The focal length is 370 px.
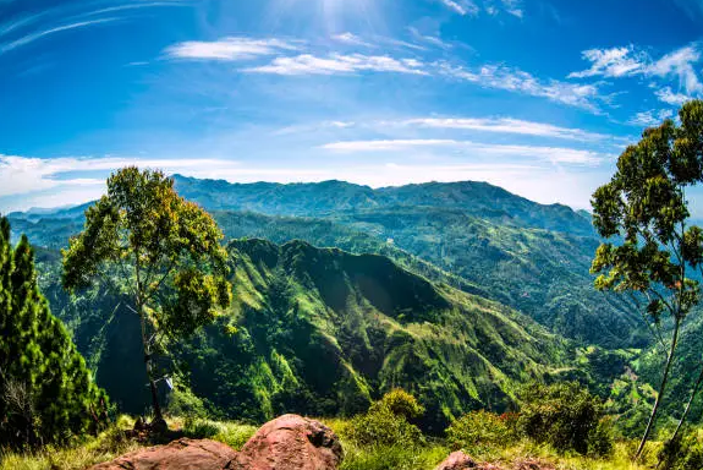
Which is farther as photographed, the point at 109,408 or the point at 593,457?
the point at 109,408

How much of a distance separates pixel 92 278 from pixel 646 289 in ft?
102

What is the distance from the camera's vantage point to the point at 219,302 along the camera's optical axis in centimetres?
2305

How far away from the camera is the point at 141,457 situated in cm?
1007

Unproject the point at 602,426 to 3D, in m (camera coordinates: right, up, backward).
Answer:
(11.24, -8.58, -16.92)

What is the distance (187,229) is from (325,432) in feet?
44.6

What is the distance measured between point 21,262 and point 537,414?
28947 mm

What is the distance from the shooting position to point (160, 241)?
2150 centimetres

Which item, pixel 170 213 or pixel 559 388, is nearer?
pixel 170 213

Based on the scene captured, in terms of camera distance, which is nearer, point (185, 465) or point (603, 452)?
point (185, 465)

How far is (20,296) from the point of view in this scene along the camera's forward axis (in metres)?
15.9

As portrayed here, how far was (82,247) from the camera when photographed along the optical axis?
69.2ft

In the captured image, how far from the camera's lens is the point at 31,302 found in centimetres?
1606

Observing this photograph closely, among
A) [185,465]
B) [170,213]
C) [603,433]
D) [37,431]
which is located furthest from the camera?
[170,213]

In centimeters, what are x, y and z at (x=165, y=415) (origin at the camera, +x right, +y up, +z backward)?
(-1195, -1157, -2383)

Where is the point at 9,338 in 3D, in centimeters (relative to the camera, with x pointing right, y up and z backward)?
(-1365, -411, -1468)

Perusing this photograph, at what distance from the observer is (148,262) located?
21.8m

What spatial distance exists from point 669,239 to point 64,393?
1073 inches

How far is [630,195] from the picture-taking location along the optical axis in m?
18.1

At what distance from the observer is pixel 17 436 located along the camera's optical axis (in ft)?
43.5

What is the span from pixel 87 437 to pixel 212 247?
1062 centimetres

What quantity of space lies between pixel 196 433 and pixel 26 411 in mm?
7186

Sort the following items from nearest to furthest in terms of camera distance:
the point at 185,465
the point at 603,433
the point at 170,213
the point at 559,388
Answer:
the point at 185,465
the point at 603,433
the point at 170,213
the point at 559,388
